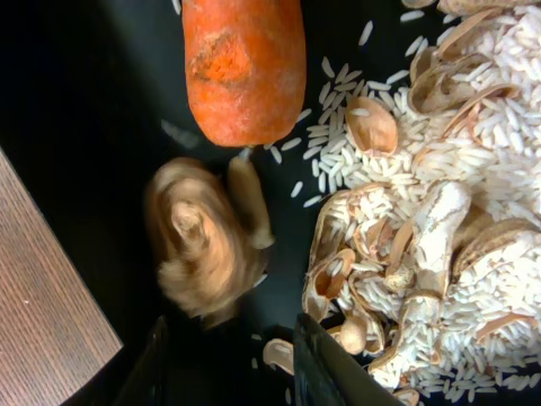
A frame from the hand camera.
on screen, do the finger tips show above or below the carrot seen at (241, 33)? below
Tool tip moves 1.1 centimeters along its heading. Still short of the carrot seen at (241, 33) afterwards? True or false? true
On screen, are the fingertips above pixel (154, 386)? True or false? true
